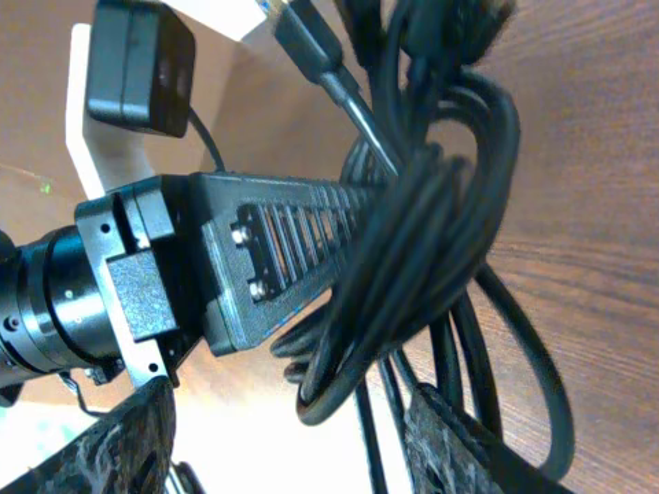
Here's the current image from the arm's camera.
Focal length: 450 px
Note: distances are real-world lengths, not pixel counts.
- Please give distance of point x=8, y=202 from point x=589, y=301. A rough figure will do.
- 850 mm.
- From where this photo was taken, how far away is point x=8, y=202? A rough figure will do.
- 726 mm.
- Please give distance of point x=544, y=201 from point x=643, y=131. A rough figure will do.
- 60 mm.
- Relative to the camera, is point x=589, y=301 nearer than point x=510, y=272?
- Yes.
